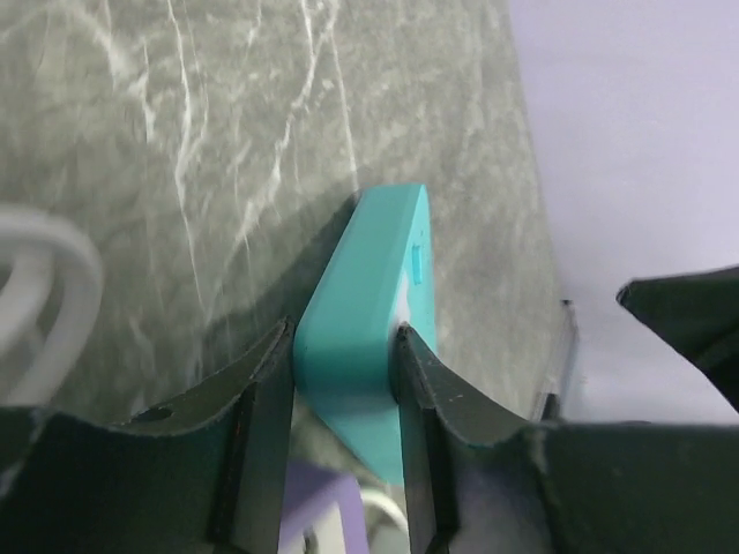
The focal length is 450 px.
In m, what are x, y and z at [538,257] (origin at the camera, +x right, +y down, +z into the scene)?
(0.211, -0.027, 0.556)

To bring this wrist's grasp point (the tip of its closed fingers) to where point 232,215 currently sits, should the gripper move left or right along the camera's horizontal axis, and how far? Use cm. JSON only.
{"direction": "left", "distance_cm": 4.6}

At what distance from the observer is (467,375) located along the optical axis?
35.4 cm

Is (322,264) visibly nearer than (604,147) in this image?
Yes

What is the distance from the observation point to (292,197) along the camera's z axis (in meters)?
0.203

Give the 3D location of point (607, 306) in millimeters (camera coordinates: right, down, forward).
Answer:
(352, 39, 659)

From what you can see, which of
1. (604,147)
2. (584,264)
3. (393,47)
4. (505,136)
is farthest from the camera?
(584,264)

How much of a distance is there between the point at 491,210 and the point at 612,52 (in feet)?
0.875

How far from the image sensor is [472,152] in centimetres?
39.3

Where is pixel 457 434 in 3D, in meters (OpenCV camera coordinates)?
(0.012, 0.021, 0.061)

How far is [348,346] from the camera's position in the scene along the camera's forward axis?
0.427 feet

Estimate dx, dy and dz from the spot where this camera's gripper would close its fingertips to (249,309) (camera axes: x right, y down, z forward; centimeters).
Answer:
(-4.1, -0.6, 3.0)

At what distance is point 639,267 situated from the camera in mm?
609

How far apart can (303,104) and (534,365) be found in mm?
413

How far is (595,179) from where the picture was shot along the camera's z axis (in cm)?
57.9

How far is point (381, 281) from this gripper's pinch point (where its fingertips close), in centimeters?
2.2

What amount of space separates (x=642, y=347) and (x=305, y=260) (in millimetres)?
646

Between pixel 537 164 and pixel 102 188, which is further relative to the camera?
pixel 537 164

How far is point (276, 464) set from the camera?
106 millimetres

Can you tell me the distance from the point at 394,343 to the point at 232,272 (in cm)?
7.3

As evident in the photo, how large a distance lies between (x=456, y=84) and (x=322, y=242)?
23.0 cm

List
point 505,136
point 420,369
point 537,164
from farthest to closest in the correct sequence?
point 537,164, point 505,136, point 420,369

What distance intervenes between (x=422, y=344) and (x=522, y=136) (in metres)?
0.478

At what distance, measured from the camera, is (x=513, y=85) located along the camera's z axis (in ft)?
1.685

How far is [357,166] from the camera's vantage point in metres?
0.247

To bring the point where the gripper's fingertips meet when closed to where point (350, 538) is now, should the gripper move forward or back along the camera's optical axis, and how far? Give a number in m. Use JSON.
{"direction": "forward", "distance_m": 0.025}

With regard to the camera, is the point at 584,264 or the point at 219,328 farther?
the point at 584,264
